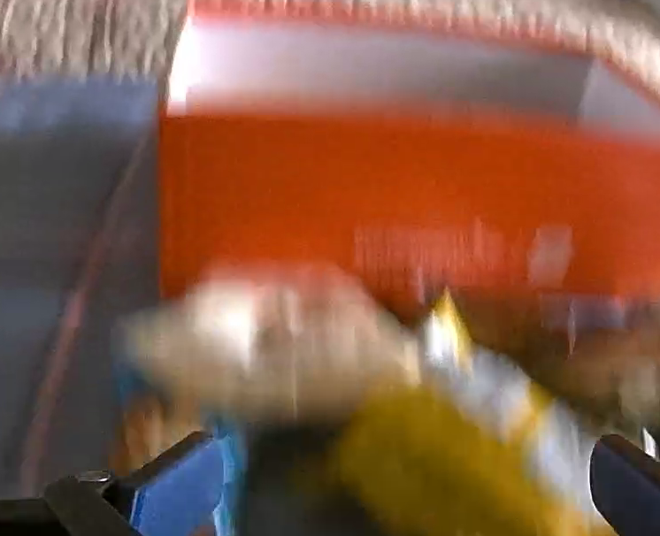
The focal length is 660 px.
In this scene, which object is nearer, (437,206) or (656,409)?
(656,409)

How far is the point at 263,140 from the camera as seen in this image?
26.1 cm

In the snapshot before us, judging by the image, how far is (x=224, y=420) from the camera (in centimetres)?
22.4

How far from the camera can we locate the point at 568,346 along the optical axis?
271 millimetres

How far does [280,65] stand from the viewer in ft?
1.343

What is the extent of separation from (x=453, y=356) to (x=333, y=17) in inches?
10.14

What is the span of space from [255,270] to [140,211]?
0.117 m

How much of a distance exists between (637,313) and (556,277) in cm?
4.8

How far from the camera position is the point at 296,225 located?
287mm

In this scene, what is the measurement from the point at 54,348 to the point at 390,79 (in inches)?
10.65

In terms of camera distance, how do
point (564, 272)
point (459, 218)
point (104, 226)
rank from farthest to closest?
point (104, 226) > point (564, 272) > point (459, 218)

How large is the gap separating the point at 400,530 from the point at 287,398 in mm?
59

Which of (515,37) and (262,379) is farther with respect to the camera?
(515,37)

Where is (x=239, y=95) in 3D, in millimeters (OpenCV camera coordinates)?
(-60, -111, 415)

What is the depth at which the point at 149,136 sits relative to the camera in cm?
45.7

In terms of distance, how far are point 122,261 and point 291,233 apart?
10.6 centimetres

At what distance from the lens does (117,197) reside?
0.389m

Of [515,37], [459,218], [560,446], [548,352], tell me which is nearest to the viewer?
[560,446]

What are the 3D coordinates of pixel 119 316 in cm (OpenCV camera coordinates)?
(-10.1, 2.2, 30.5)

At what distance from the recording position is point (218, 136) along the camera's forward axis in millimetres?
258

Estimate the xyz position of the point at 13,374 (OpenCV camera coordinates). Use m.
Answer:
(-0.141, 0.045, 0.267)

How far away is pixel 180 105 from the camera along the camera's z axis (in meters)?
0.253

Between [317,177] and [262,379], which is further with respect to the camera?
[317,177]
